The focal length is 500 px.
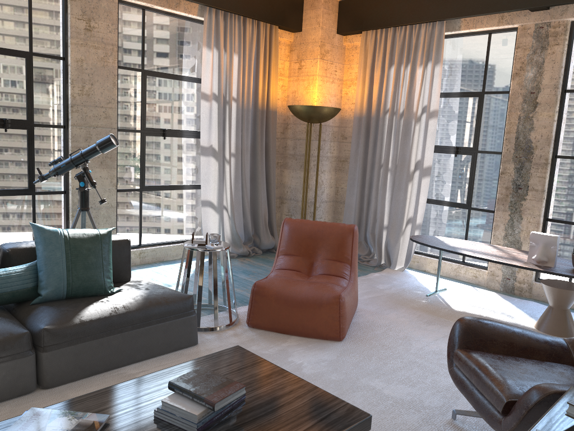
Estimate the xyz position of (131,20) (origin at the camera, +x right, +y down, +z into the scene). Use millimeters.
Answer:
(-1572, -1969, 5025)

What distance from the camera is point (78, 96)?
4.70m

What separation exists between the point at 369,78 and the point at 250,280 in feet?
9.36

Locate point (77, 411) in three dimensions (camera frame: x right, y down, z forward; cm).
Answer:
(-83, 77, 196)

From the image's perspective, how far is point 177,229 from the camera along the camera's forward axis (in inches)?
228

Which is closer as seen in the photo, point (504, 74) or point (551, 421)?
point (551, 421)

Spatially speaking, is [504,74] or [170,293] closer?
[170,293]

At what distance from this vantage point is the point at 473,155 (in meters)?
5.44

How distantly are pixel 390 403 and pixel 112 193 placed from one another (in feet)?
11.6

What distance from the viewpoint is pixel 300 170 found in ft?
21.4

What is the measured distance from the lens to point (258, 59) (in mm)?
5978

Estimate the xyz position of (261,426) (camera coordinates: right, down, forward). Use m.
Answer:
(-0.10, 0.84, 1.97)

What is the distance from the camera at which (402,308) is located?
444 centimetres

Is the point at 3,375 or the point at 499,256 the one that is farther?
the point at 499,256

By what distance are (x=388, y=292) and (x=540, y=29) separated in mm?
2944

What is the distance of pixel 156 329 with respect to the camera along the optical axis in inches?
126

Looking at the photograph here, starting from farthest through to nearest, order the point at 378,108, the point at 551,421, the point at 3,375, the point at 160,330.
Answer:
the point at 378,108, the point at 160,330, the point at 3,375, the point at 551,421

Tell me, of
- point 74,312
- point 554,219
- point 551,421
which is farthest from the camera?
point 554,219

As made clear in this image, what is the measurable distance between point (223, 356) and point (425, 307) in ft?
8.25

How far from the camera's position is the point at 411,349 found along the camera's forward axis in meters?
3.58

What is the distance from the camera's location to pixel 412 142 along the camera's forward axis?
5.62 metres

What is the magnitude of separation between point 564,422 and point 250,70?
5092 mm

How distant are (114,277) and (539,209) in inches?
158
